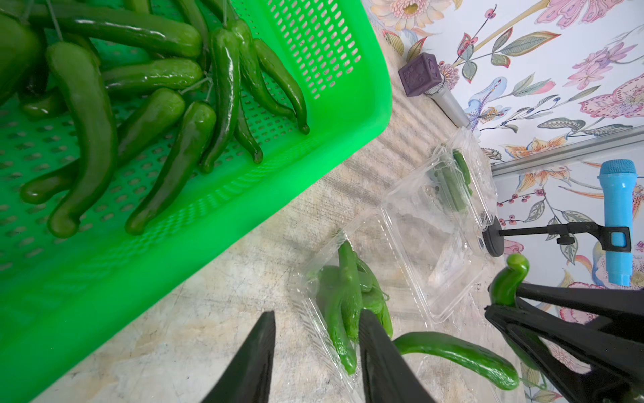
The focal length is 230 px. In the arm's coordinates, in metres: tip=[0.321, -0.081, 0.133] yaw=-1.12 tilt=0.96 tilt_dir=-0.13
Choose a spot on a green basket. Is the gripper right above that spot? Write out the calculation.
Green basket: pixel (318, 32)
Going straight down, the gripper lands at: (227, 296)
Error right in the picture ≈ 0.046 m
Error up in the picture ≈ 0.242 m
Picture right, in the arm's axes = (cos(yaw), sin(yaw)) = (cos(-1.12), sin(-1.12)) = (0.436, -0.900)
Picture up, in the arm's axes = (-sin(yaw), cos(yaw)) = (0.900, 0.436)
Move = error right × picture right + error up × picture up = 0.046 × (0.436, -0.900) + 0.242 × (0.900, 0.436) = (0.238, 0.064) m
Target = tip + move = (0.321, -0.081) + (0.238, 0.064) = (0.559, -0.017) m
Length of the move = √(0.238² + 0.064²) = 0.246 m
Lined up (within 0.02 m)? 0.246 ≥ 0.02, so no
